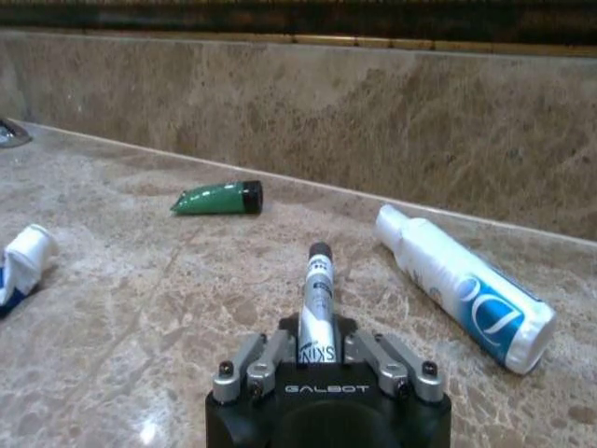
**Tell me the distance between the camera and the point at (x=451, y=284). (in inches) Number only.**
8.5

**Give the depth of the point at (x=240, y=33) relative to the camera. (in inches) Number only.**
14.2

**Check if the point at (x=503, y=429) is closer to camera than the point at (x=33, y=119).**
yes

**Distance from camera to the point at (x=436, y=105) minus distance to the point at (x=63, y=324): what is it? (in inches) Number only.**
2.8

